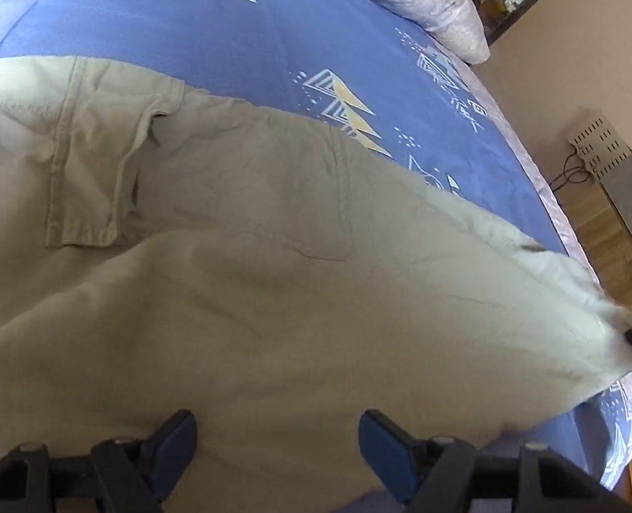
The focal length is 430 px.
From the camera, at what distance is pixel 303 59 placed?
1.406 feet

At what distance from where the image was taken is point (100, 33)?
0.278 m

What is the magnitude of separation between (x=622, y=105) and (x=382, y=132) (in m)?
1.488

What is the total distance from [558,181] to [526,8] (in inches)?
38.29

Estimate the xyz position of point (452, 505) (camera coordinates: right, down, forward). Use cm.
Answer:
(2.6, 4.5, 6.6)

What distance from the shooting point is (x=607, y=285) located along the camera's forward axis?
1.000 m

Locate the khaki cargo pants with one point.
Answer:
[216,248]

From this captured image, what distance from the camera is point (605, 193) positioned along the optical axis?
1057 millimetres

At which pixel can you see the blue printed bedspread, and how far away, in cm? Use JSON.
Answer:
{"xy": [250, 48], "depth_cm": 38.4}

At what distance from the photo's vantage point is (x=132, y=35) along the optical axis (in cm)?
29.8

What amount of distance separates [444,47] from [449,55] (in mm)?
35

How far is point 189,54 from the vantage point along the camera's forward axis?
0.321 metres

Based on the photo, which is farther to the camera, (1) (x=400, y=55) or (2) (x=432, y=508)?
(1) (x=400, y=55)

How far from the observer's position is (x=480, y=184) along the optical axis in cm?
49.5

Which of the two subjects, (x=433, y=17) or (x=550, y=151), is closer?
(x=433, y=17)

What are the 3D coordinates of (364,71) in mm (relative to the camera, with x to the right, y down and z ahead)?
(64, -236, 503)

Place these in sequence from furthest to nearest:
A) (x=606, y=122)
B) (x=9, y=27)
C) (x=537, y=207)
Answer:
1. (x=606, y=122)
2. (x=537, y=207)
3. (x=9, y=27)

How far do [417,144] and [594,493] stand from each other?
16.97 inches

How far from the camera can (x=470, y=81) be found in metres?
0.844
